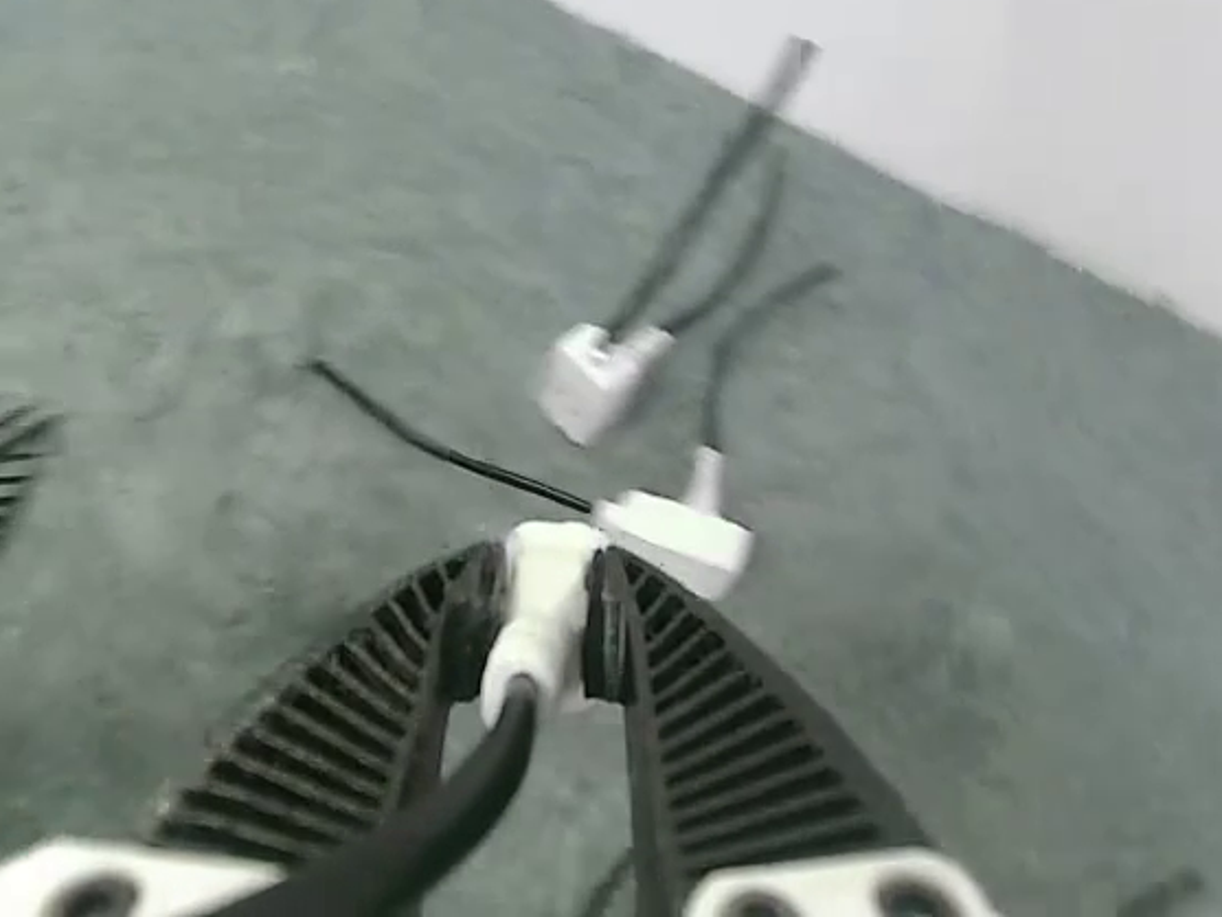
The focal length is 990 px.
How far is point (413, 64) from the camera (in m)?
0.488
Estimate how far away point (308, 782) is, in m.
0.082
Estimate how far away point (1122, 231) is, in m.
0.495
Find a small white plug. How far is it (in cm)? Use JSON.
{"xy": [593, 378], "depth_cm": 37.3}
